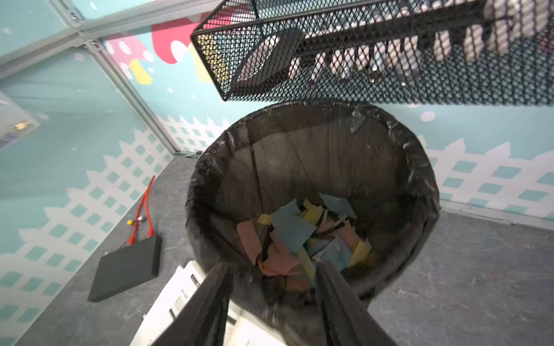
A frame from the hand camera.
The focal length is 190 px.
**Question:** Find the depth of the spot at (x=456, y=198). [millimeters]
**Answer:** Around 441 millimeters.

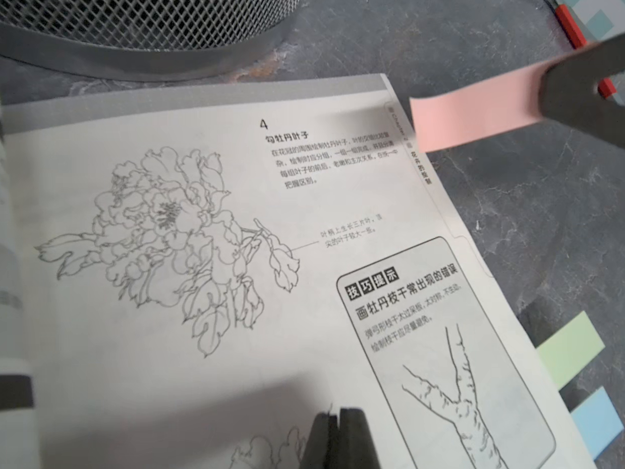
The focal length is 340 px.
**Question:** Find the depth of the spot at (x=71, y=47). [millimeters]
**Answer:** Around 135 millimeters.

